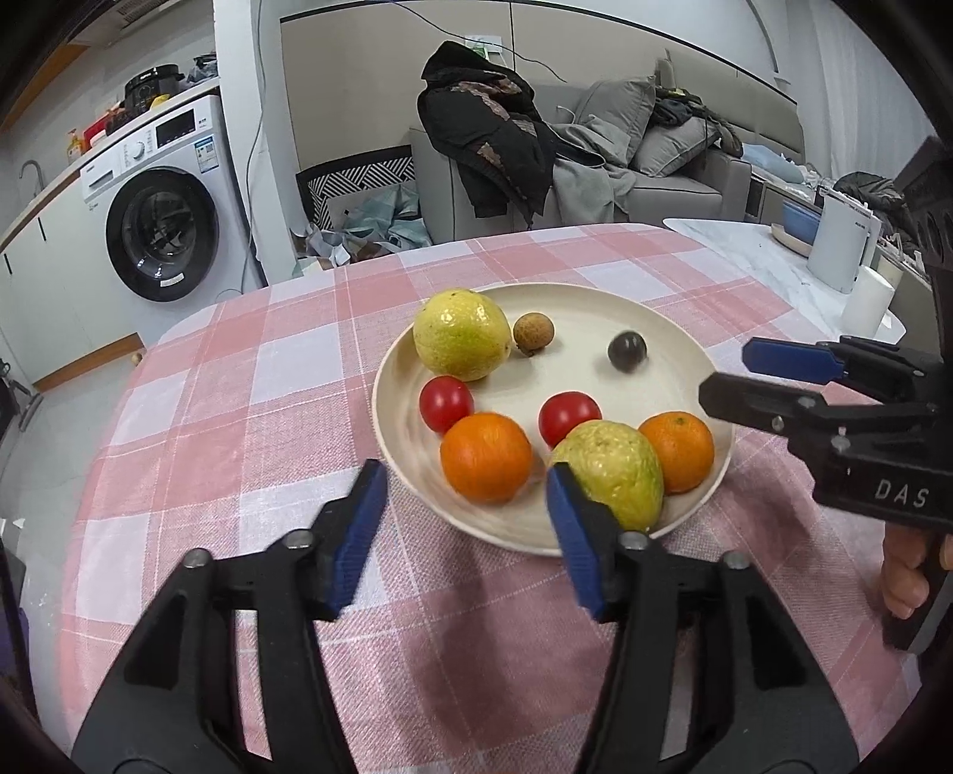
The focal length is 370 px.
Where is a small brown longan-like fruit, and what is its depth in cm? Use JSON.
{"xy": [533, 333], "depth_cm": 22.6}
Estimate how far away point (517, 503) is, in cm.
15.6
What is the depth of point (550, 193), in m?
0.994
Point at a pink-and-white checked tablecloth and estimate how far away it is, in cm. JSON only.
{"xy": [238, 381], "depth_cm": 23.9}
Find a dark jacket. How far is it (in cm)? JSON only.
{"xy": [482, 137], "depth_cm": 79.4}
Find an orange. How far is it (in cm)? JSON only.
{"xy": [485, 458], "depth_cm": 14.3}
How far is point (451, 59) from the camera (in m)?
0.815
